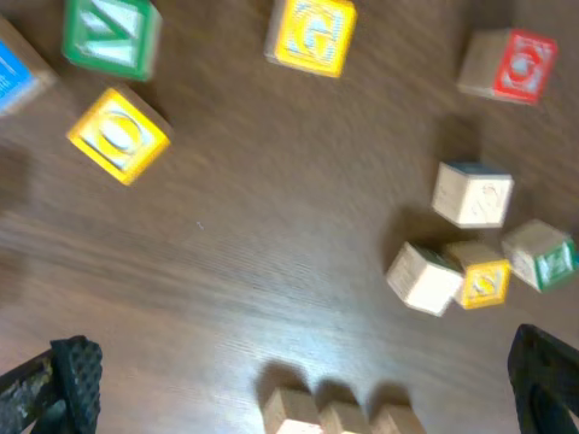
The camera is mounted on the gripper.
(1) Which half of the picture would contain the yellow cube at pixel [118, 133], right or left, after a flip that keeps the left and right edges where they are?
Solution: left
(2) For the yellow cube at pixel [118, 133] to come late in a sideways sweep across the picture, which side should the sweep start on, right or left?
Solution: right
